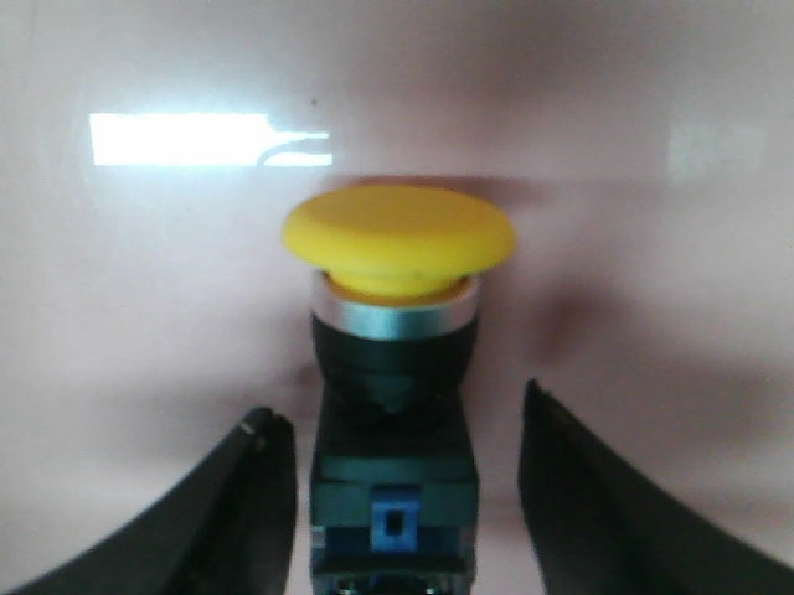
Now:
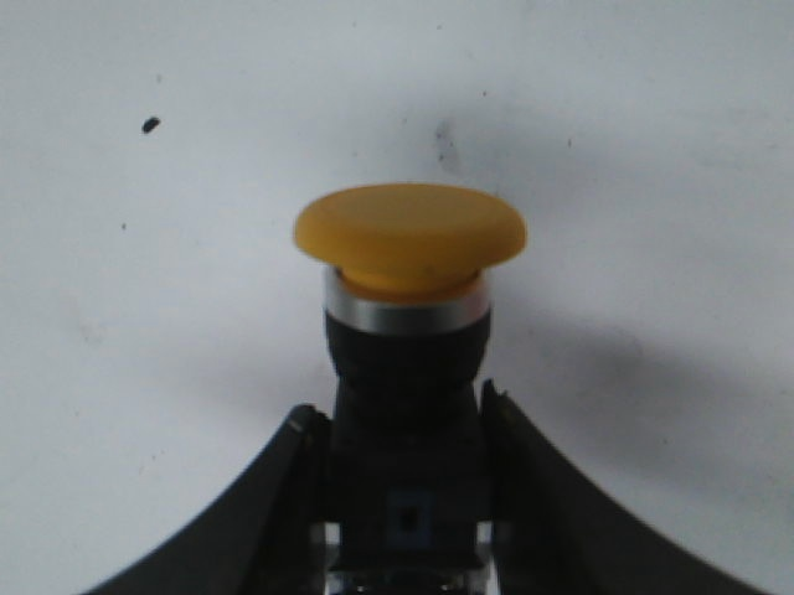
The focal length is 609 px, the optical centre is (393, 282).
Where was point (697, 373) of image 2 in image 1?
out of view
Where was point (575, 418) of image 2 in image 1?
out of view
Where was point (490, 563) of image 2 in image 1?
on the gripper
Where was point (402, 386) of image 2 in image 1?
moved
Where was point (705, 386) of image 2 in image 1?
out of view
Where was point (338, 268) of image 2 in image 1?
moved
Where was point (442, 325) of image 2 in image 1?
moved
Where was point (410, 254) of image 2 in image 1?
moved
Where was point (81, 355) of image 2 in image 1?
out of view
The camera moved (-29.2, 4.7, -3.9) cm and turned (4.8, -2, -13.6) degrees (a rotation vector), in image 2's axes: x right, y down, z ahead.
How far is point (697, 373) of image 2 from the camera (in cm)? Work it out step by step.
In image 1: out of view, so can't triangulate
Depth ≈ 19.9 cm
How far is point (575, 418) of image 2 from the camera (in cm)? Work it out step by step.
In image 1: out of view, so can't triangulate
Depth ≈ 20.4 cm
